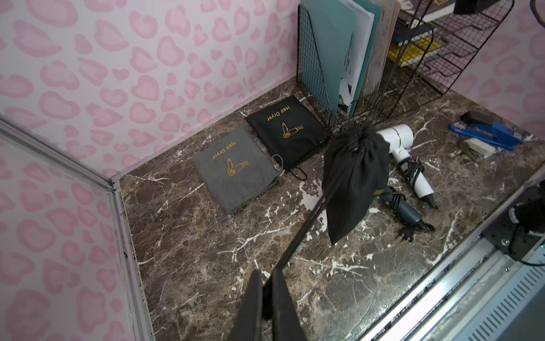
**Question:** Depth to the surface at (441,263), please.
**Answer:** 42.7 cm

**Question:** Report the depth value at the surface at (163,26).
**Answer:** 48.2 cm

**Question:** Estimate the real-world distance between the surface at (163,26) and the surface at (389,260).
**Answer:** 76.6 cm

**Question:** From the camera, how far is the surface at (350,103)?
**Answer:** 57.7 cm

**Question:** Which has the lower depth value, the surface at (276,126) or the surface at (186,37)?
**Answer:** the surface at (186,37)

